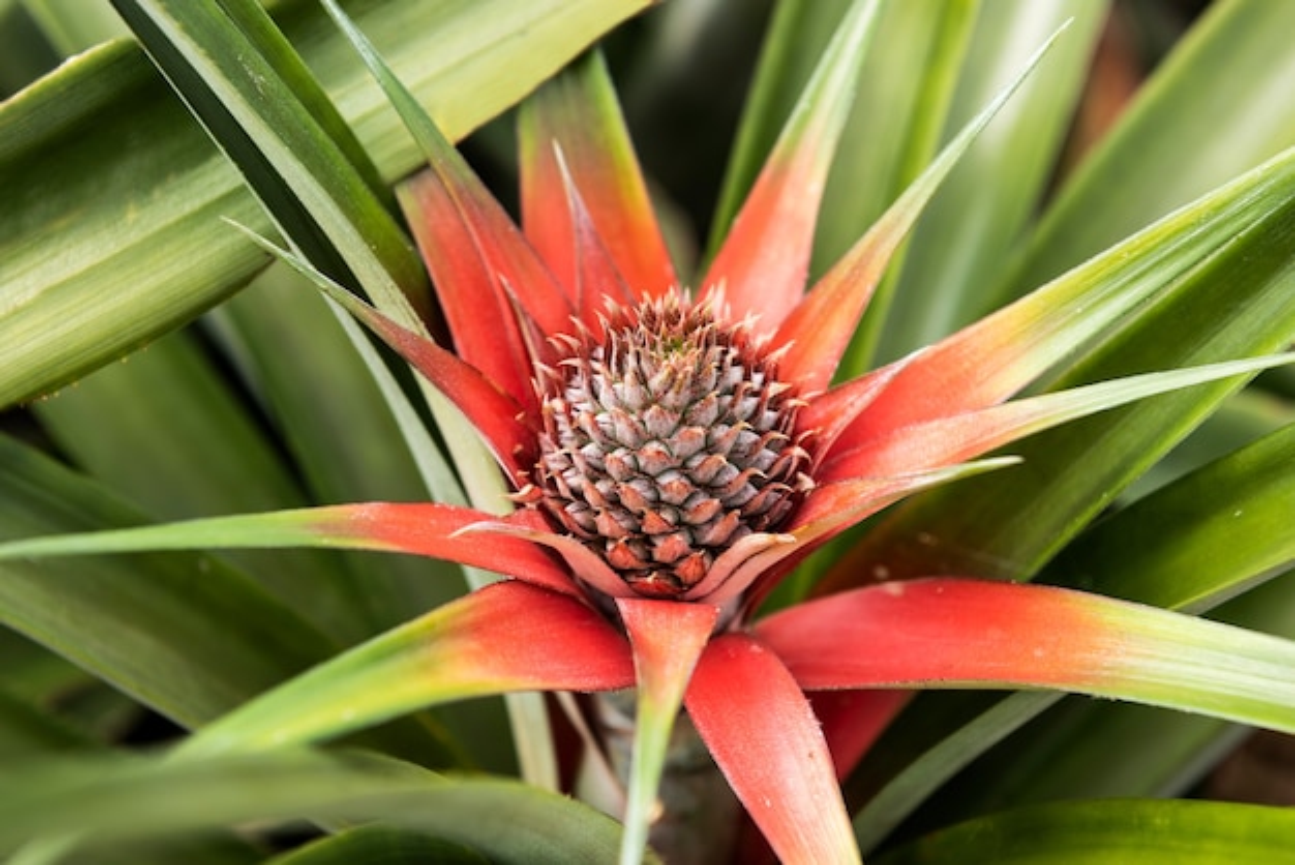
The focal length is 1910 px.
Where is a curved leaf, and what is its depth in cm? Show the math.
Pixel: (435, 667)
Edges: (183, 746), (609, 625)
Size in pixels = √((609 − 183)² + (746 − 625)²) = 443 px
Real size ≈ 9.3 cm
Depth = focal length × real size ÷ size in pixels = 1910 × 9.3 ÷ 443 = 40.1 cm
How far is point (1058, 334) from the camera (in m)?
0.45
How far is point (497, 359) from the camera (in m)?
0.48
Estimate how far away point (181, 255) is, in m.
0.49
